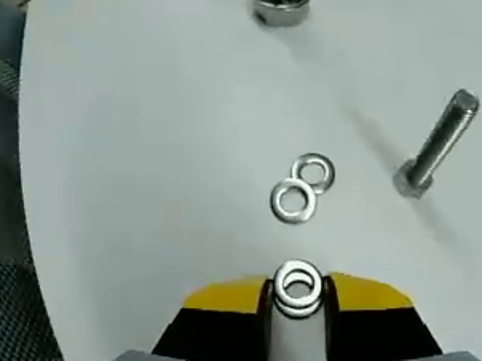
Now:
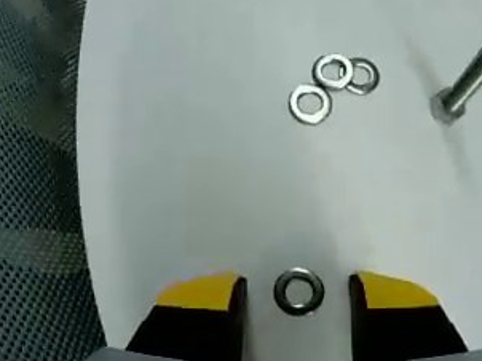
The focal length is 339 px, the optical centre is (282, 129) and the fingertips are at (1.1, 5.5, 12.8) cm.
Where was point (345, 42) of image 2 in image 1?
[291, 137]
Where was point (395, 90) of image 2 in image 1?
[357, 177]
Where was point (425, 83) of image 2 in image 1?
[385, 161]
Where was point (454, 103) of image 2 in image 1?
[420, 176]
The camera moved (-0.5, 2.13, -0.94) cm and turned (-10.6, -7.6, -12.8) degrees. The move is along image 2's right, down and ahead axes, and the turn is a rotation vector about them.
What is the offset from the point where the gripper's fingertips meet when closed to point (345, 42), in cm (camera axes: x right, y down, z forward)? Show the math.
Match in image 1: (291, 137)
Lens distortion: small
Corrected for the turn = (291, 137) rotated by (10.6, 7.6, 12.8) degrees = (342, 81)
Shift in y = 81 - 42 = 39 px
Pixels from centre = 81 - 129 = -48 px
Depth = (focal length · move down - pixels from centre · move ahead) / shift = (339 · 2.13 - (-48) · (-0.94)) / 39 = (722.07 - 45.12) / 39 = 676.95 / 39 = 17.4 cm
Right of the camera = (x - centre x) · depth / focal length = (345 - 282) · 17.4 / 339 = 3.2 cm
Down from the camera = (y - centre y) · depth / focal length = (42 - 129) · 17.4 / 339 = -4.5 cm
From the fingertips = (right, down, depth) - fingertips = (3.2, -4.5, 17.4) - (1.1, 5.5, 12.8) = (2.1, -10.0, 4.6) cm
Between the fingers? no
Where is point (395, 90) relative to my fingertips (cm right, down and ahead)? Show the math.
Match in image 1: (357, 177)
Lens distortion: small
Corrected for the turn = (357, 177) rotated by (10.6, 7.6, 12.8) degrees = (398, 136)
Shift in y = 136 - 90 = 46 px
Pixels from centre = 136 - 129 = 7 px
Depth = (focal length · move down - pixels from centre · move ahead) / shift = (339 · 2.13 - 7 · (-0.94)) / 46 = (722.07 - (-6.58)) / 46 = 728.65 / 46 = 15.8 cm
Right of the camera ≈ 5.5 cm
Down from the camera ≈ -1.9 cm
From the fingertips = (right, down, depth) - fingertips = (5.5, -1.9, 15.8) - (1.1, 5.5, 12.8) = (4.4, -7.4, 3.0) cm
Between the fingers? no
